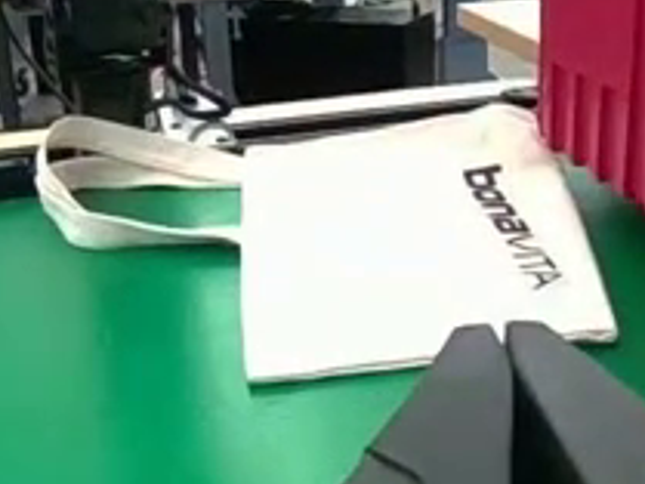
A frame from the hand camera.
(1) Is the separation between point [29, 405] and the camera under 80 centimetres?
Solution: Yes
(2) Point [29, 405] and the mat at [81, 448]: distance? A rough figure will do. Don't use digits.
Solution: Five centimetres
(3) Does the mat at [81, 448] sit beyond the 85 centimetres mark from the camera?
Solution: No
